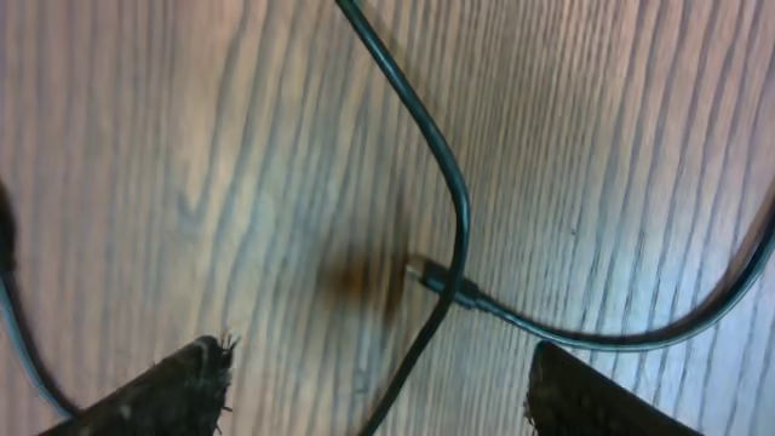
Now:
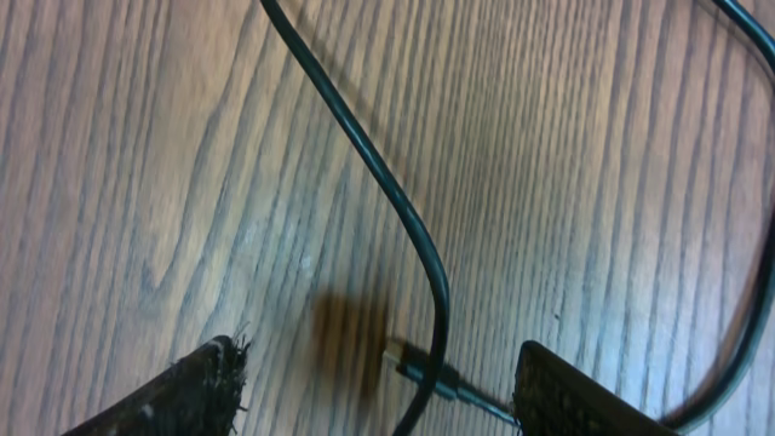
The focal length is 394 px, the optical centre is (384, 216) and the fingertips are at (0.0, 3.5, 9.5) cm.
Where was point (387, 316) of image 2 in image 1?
[409, 235]
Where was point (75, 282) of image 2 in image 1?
[118, 210]
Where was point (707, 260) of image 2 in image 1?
[728, 178]
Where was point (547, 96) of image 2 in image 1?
[572, 8]
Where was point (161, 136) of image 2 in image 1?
[184, 66]
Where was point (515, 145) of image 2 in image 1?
[536, 62]
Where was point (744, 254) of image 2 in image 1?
[766, 168]
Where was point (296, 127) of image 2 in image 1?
[315, 52]
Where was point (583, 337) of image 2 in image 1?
[597, 251]
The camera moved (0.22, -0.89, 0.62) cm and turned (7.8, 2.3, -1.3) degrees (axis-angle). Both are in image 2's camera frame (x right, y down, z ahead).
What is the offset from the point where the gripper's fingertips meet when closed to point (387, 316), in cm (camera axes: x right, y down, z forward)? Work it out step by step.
Match in image 1: (409, 235)
Lens distortion: small
Corrected for the turn = (409, 235) rotated by (-7.8, -2.3, 1.3) degrees = (392, 290)
Disparity in y = 290 - 316 = -26 px
Pixels from centre = 290 - 216 = 74 px
Depth = (focal length * move down - pixels from centre * move ahead) / disparity = (394 * (-0.89) - 74 * 0.62) / (-26) = (-350.66 - 45.88) / (-26) = -396.54 / (-26) = 15.3 cm
Right of the camera = (x - centre x) * depth / focal length = (387 - 384) * 15.3 / 394 = 0.1 cm
Down from the camera = (y - centre y) * depth / focal length = (316 - 216) * 15.3 / 394 = 3.9 cm
Offset = (right, down, depth) - fingertips = (0.1, 3.9, 15.3) - (0.0, 3.5, 9.5) = (0.1, 0.4, 5.8) cm
Between the fingers? no
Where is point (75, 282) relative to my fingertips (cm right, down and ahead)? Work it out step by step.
Match in image 1: (118, 210)
Lens distortion: small
Corrected for the turn = (118, 210) rotated by (-7.8, -2.3, 1.3) degrees = (92, 258)
Disparity in y = 258 - 282 = -24 px
Pixels from centre = 258 - 216 = 42 px
Depth = (focal length * move down - pixels from centre * move ahead) / disparity = (394 * (-0.89) - 42 * 0.62) / (-24) = (-350.66 - 26.04) / (-24) = -376.7 / (-24) = 15.7 cm
Right of the camera: about -12.5 cm
Down from the camera: about 2.7 cm
Offset = (right, down, depth) - fingertips = (-12.5, 2.7, 15.7) - (0.0, 3.5, 9.5) = (-12.5, -0.8, 6.2) cm
Between the fingers? no
